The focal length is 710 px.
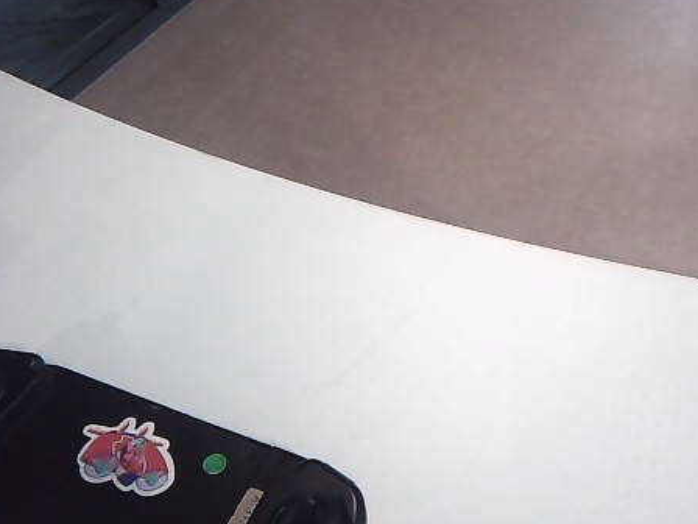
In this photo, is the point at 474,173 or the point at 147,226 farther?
the point at 474,173

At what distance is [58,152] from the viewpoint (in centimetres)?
50.2

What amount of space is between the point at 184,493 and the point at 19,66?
167.3 centimetres

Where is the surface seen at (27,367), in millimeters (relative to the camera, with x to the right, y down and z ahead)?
(-151, 49, 346)

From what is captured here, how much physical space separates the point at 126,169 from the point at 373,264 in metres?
0.187

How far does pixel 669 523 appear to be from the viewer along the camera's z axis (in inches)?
12.31

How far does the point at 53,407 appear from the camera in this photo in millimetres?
337

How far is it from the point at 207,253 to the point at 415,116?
1.338m

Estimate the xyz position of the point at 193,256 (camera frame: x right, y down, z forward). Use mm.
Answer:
(-93, -3, 433)

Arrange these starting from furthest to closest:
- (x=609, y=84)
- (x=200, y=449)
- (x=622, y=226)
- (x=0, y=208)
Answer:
(x=609, y=84) > (x=622, y=226) > (x=0, y=208) > (x=200, y=449)

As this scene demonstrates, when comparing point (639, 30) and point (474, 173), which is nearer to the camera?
point (474, 173)

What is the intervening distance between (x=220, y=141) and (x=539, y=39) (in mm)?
895

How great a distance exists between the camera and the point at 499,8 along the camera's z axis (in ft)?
6.519

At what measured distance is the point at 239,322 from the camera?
400 millimetres

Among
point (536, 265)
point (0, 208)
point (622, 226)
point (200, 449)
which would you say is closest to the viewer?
point (200, 449)

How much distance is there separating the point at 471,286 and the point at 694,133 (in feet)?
4.689

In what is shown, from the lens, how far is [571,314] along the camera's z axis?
0.388 m

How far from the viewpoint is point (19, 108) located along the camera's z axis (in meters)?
0.535

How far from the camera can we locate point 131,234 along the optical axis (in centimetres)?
44.7

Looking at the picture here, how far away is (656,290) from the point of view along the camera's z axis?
0.395m

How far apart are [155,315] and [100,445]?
9.7 cm

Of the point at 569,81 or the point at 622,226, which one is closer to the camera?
the point at 622,226

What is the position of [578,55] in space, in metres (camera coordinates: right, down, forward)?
(0.602, -0.541, 1.820)
